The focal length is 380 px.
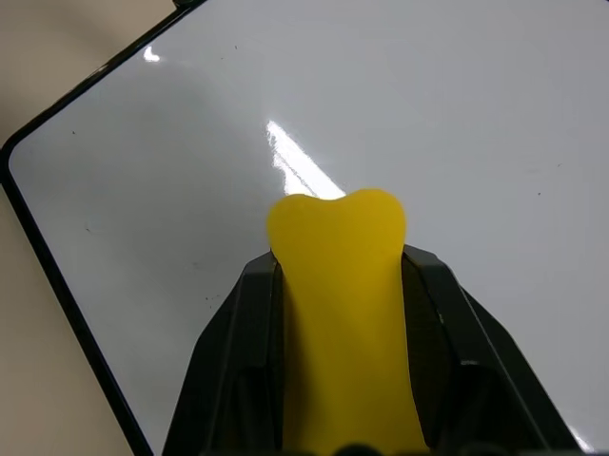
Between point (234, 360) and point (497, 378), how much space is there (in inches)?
1.70

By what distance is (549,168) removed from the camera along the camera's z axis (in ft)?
0.412

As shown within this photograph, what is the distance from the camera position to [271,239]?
0.299 feet

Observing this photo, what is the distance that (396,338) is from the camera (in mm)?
82

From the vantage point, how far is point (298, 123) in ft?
0.455

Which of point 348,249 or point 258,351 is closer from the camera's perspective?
point 258,351

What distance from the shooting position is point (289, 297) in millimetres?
85

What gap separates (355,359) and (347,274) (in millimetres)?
18

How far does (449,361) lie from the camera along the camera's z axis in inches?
2.45

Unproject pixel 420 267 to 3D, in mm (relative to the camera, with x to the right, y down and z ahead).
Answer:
(26, 9, 82)

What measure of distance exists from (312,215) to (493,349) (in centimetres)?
4.6

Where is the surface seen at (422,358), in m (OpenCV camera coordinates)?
(0.024, 0.025, 0.072)

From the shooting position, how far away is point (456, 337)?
0.063 m

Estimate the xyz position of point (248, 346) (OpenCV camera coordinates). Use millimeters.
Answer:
(-9, 20, 64)

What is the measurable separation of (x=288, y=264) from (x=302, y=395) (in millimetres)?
28

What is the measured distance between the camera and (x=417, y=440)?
0.078m

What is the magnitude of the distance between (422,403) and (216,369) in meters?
0.043

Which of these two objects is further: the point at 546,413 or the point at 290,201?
the point at 290,201

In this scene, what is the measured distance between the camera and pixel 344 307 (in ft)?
0.271

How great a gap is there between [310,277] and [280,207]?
0.020m
